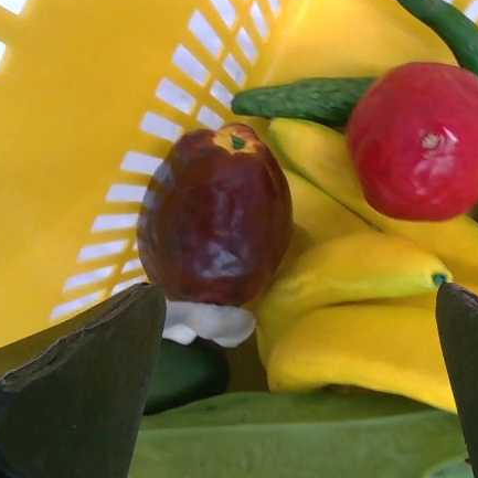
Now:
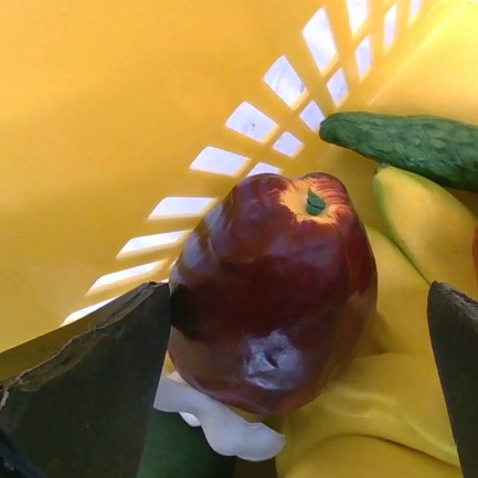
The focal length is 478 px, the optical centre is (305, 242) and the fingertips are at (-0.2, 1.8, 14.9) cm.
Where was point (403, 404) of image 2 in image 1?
[320, 272]
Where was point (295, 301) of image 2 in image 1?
[237, 210]
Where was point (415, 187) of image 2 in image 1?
[300, 126]
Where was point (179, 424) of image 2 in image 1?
[175, 346]
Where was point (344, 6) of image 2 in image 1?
[213, 8]
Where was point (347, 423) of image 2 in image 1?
[291, 304]
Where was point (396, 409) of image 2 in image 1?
[317, 278]
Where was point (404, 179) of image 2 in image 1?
[291, 123]
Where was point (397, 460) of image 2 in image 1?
[344, 317]
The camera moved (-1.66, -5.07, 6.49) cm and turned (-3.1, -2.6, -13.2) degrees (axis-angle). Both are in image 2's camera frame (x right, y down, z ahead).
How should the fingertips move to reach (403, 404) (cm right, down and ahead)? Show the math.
In image 1: (320, 272)
Lens distortion: small
Without the rotation = (320, 272) rotated by (3.1, 2.6, 13.2) degrees = (337, 251)
Shift in y = 251 - 404 = -153 px
Pixels from centre = 251 - 242 = 9 px
Depth = (focal length × move down - pixels from centre × move ahead) / shift = (478 × (-5.07) - 9 × 6.49) / (-153) = (-2423.46 - 58.41) / (-153) = -2481.87 / (-153) = 16.2 cm
Right of the camera = (x - centre x) × depth / focal length = (403 - 305) × 16.2 / 478 = 3.3 cm
Down from the camera = (y - centre y) × depth / focal length = (404 - 242) × 16.2 / 478 = 5.5 cm
From the fingertips = (right, down, depth) - fingertips = (3.3, 5.5, 16.2) - (-0.2, 1.8, 14.9) = (3.5, 3.7, 1.3) cm
Between the fingers? no
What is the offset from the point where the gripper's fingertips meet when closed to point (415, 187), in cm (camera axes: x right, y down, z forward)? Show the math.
In image 1: (300, 126)
Lens distortion: small
Without the rotation = (300, 126) rotated by (3.1, 2.6, 13.2) degrees = (352, 103)
Shift in y = 103 - 187 = -84 px
Pixels from centre = 103 - 242 = -139 px
Depth = (focal length × move down - pixels from centre × move ahead) / shift = (478 × (-5.07) - (-139) × 6.49) / (-84) = (-2423.46 - (-902.11)) / (-84) = -1521.35 / (-84) = 18.1 cm
Right of the camera = (x - centre x) × depth / focal length = (415 - 305) × 18.1 / 478 = 4.2 cm
Down from the camera = (y - centre y) × depth / focal length = (187 - 242) × 18.1 / 478 = -2.1 cm
From the fingertips = (right, down, depth) - fingertips = (4.2, -2.1, 18.1) - (-0.2, 1.8, 14.9) = (4.4, -3.9, 3.2) cm
Between the fingers? no
